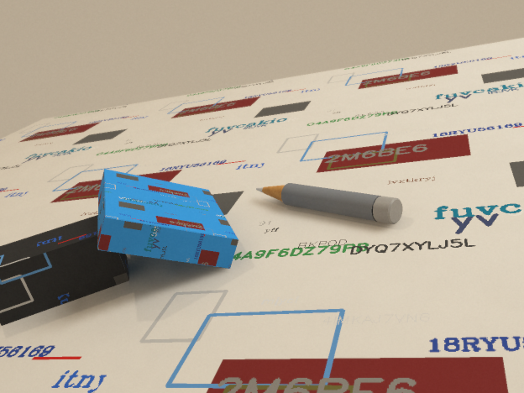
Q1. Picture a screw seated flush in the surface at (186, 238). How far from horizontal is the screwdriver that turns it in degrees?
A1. 0

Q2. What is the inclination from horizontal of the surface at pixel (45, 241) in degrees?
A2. 0

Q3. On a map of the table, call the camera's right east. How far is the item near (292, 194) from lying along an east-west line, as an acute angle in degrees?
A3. 45

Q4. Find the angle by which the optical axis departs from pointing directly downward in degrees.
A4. 68

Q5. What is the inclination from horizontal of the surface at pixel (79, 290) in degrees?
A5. 90

